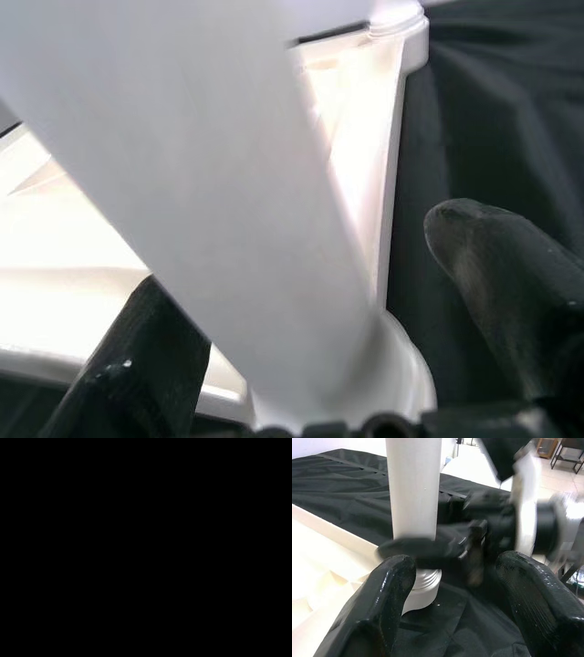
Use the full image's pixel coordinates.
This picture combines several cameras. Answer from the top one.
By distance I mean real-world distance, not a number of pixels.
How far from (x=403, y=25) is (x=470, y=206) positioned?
1.243ft

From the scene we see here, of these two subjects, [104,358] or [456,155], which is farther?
[456,155]

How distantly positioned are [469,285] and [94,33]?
9.2 centimetres

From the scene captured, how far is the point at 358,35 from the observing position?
428 mm

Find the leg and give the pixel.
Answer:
(183, 136)

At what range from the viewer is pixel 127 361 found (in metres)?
0.061

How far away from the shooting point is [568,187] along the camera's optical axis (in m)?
0.229

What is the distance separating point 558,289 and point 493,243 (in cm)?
1.5

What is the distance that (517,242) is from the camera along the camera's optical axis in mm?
70

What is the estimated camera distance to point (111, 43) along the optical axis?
7.3cm

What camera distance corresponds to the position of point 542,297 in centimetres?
6.1

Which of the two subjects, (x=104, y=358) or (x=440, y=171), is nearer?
(x=104, y=358)

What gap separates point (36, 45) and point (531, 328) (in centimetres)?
10.9

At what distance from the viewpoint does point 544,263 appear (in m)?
0.064

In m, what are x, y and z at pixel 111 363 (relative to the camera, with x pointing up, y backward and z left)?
(-0.024, -0.060, 0.030)

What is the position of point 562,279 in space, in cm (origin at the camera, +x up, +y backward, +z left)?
(-1.1, -6.0, -4.4)

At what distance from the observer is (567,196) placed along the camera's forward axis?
22.2 cm
